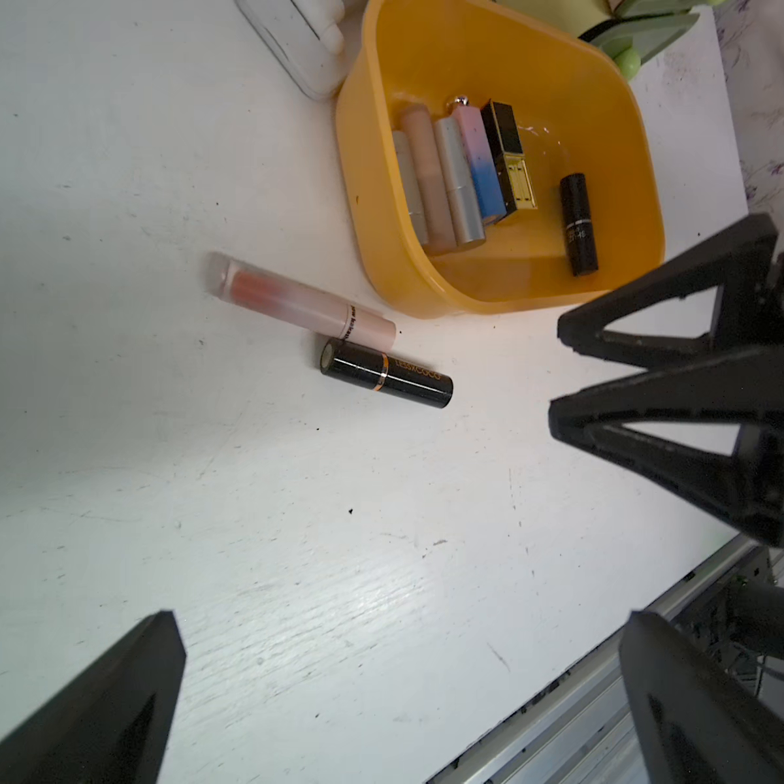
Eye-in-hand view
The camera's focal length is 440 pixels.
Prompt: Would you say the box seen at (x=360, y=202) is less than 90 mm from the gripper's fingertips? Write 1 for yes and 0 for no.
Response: 0

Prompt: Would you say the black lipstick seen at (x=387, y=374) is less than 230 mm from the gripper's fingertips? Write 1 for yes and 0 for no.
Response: 1

